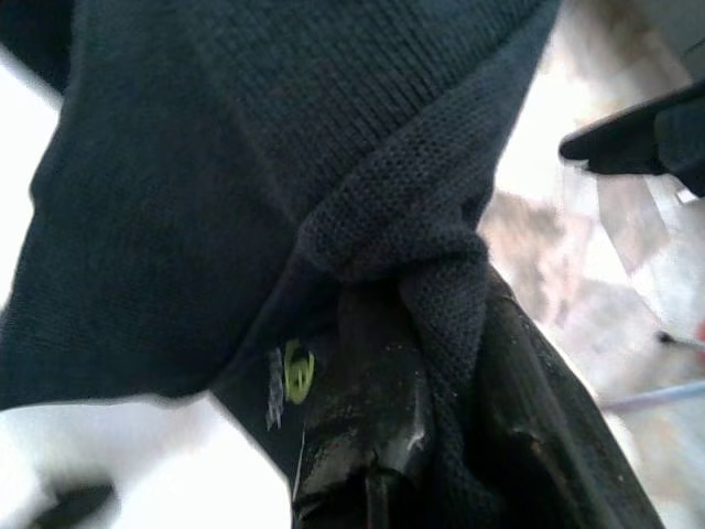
From the camera's point of view, is the knit at (275, 166) more than 47 mm away? Yes.
When you look at this picture and think about how far things are from the camera, which would you say is nearer, the point at (312, 451) or the point at (143, 166)? The closer one is the point at (312, 451).
Tell me if the point at (489, 328) is nearer to the camera than 26 mm. No.
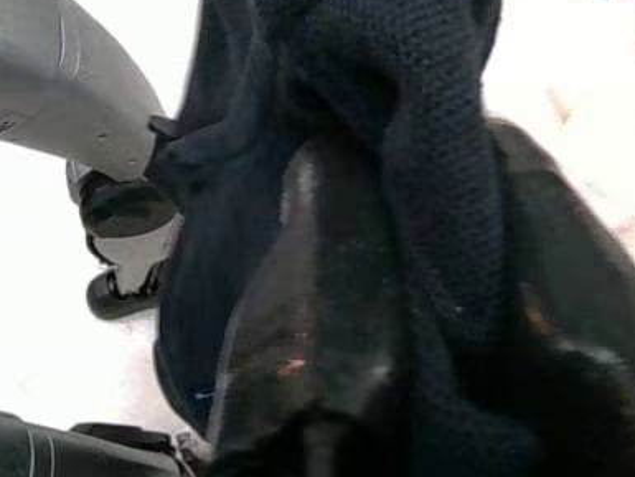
From the camera's point of view, is the point at (403, 94) more than 100 mm away? No.
When you look at this picture and think about how far things are from the camera, which would you say is nearer, the point at (611, 108) or the dark knit cloth at (398, 15)? The closer one is the dark knit cloth at (398, 15).
Tell me if the point at (71, 170) is nearer to the camera than 800 mm. Yes.
